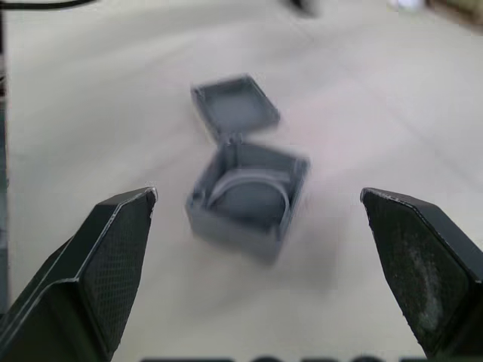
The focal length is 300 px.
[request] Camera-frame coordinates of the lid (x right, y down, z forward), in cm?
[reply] (-1.0, -7.5, 30.4)
